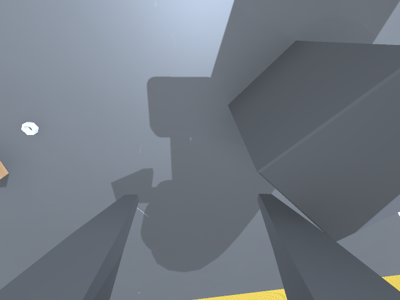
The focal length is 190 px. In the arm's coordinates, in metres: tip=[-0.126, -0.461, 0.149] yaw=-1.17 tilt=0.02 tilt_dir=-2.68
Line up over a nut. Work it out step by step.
Nut: pixel (28, 130)
Where the gripper would land: (198, 144)
Error right in the picture ~ -0.148 m
Error up in the picture ~ 0.016 m
Picture right, in the arm's axes = (cos(yaw), sin(yaw)) = (cos(-1.17), sin(-1.17)) = (0.390, -0.921)
Picture up, in the arm's axes = (-sin(yaw), cos(yaw)) = (0.921, 0.390)
Move = error right * picture right + error up * picture up = -0.148 * (0.390, -0.921) + 0.016 * (0.921, 0.390) = (-0.043, 0.143) m
Target = tip + move = (-0.126, -0.461) + (-0.043, 0.143) = (-0.169, -0.318) m
Distance to move = sqrt((-0.043)**2 + 0.143**2) = 0.149 m
Lined up before moving (within 0.02 m)? 0.149 >= 0.02, so no
